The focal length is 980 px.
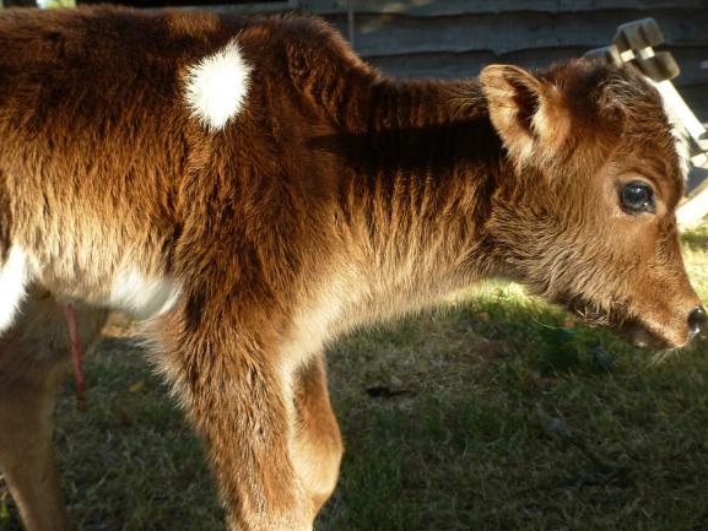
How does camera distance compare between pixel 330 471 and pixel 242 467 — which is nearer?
pixel 242 467

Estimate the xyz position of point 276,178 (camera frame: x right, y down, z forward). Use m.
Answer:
(-0.23, -0.26, 2.89)

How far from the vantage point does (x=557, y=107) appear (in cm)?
311

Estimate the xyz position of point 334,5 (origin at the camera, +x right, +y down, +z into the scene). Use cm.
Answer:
(-19, -248, 938)

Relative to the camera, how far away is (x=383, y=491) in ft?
12.5

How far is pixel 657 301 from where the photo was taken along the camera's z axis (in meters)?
3.24

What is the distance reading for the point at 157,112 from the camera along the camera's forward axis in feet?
9.72

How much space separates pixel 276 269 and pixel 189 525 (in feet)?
4.48

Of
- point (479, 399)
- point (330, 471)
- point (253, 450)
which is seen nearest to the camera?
point (253, 450)

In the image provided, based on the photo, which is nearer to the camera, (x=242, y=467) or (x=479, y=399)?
(x=242, y=467)

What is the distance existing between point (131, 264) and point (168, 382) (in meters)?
0.38

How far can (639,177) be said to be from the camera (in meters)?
3.16

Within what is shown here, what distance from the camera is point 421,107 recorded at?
3193 mm

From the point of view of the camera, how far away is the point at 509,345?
518cm

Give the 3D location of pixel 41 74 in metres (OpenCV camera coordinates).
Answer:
(-0.96, -0.59, 3.00)

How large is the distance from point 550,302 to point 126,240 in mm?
1471

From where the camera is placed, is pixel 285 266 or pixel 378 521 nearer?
pixel 285 266

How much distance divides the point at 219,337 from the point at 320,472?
787mm

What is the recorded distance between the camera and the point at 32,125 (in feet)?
9.66

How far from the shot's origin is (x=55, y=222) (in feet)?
9.70

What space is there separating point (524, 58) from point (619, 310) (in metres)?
6.70

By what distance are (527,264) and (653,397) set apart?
5.18 ft

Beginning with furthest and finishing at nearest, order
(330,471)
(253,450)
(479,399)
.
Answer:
(479,399)
(330,471)
(253,450)
